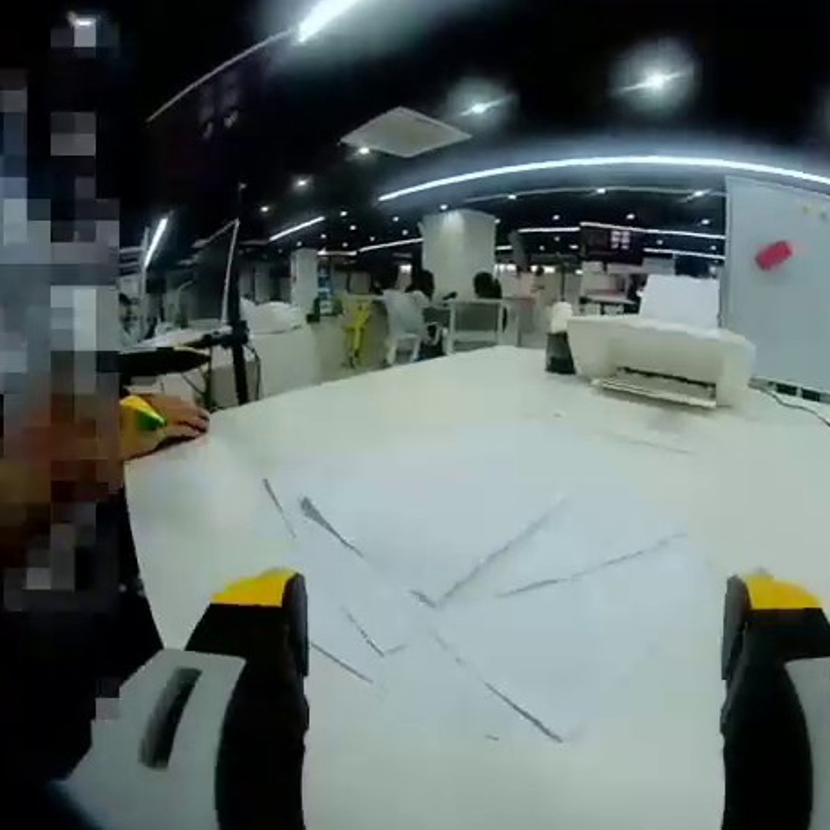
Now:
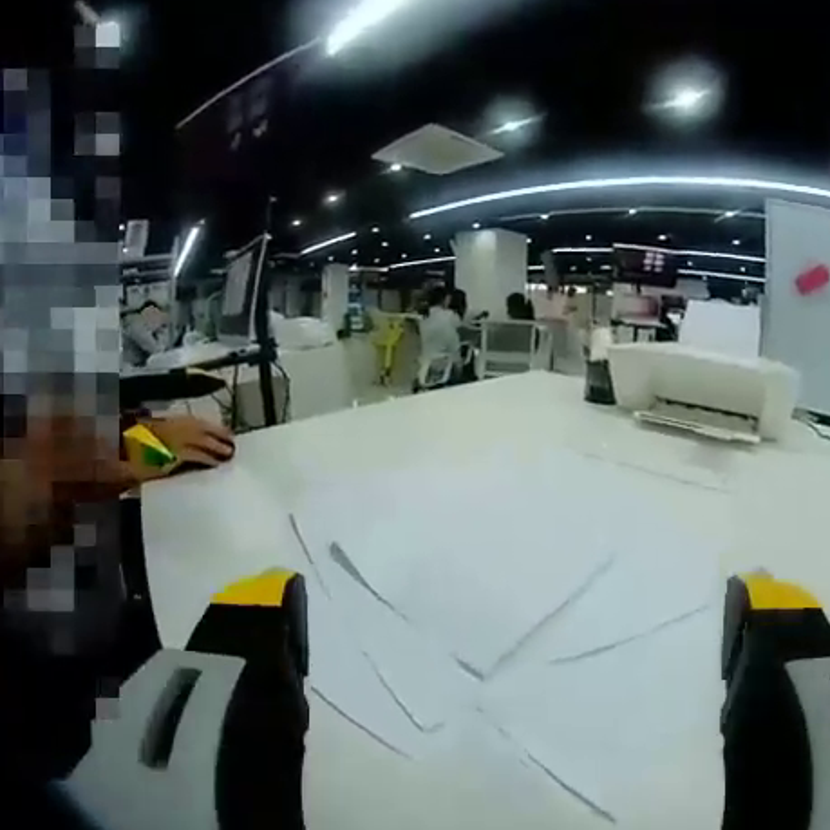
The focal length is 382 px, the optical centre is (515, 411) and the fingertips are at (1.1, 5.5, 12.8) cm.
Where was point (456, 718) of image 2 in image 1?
[413, 644]
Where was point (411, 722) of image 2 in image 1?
[372, 648]
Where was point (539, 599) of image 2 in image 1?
[493, 541]
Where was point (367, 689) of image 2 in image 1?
[333, 621]
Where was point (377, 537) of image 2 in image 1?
[345, 493]
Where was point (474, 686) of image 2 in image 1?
[429, 614]
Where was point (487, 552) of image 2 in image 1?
[446, 502]
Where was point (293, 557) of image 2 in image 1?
[269, 515]
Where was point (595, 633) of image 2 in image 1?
[546, 573]
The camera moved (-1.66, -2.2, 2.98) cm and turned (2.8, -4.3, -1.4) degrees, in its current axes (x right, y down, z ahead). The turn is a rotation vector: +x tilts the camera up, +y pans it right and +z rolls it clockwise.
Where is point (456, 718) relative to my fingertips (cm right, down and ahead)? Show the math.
Same point in image 1: (413, 644)
Lens distortion: too large to triangulate
Estimated depth: about 15.7 cm
Right of the camera: about -3.2 cm
Down from the camera: about 16.9 cm
From the fingertips = (right, down, depth) - fingertips = (-3.2, 16.9, 15.7) - (1.1, 5.5, 12.8) = (-4.3, 11.4, 2.9) cm
Would closing now pinch that exact spot? no
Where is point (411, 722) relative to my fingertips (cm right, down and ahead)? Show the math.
Same point in image 1: (372, 648)
Lens distortion: too large to triangulate
Estimated depth: about 15.1 cm
Right of the camera: about -5.7 cm
Down from the camera: about 17.0 cm
From the fingertips = (right, down, depth) - fingertips = (-5.7, 17.0, 15.1) - (1.1, 5.5, 12.8) = (-6.8, 11.5, 2.3) cm
Would closing now pinch that exact spot? no
